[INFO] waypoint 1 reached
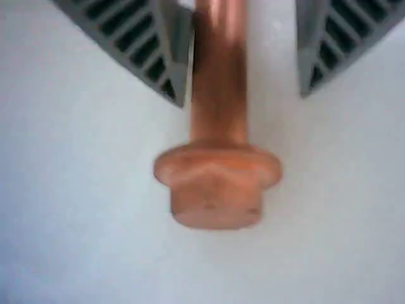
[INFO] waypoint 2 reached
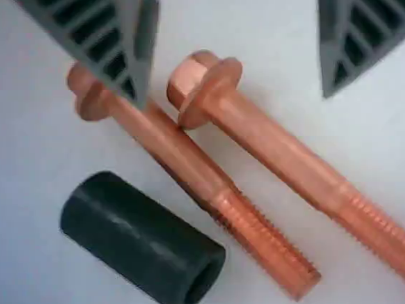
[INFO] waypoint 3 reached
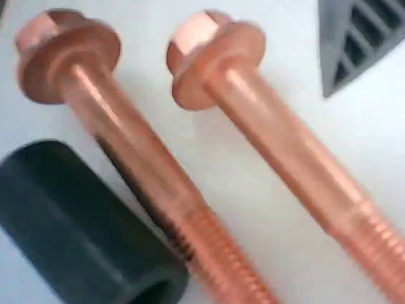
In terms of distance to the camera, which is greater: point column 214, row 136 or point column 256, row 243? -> Point column 256, row 243
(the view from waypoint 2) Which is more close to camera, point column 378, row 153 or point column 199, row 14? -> Point column 199, row 14
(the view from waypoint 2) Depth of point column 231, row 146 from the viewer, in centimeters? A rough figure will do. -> 17 cm
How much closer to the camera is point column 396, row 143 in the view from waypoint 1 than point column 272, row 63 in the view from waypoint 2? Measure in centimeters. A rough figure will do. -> 2 cm
